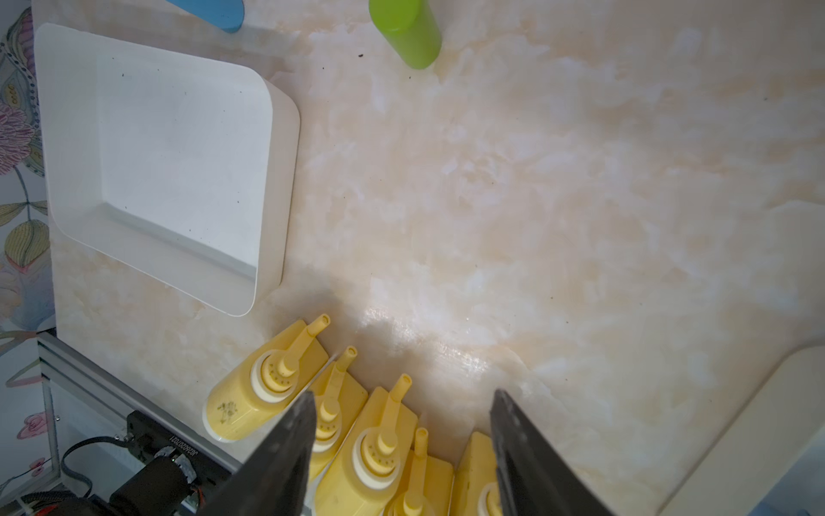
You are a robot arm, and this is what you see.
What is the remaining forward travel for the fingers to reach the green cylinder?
Around 125 millimeters forward.
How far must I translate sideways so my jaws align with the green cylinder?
It comes to 2 millimeters left.
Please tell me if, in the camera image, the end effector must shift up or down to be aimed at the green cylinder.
Up.
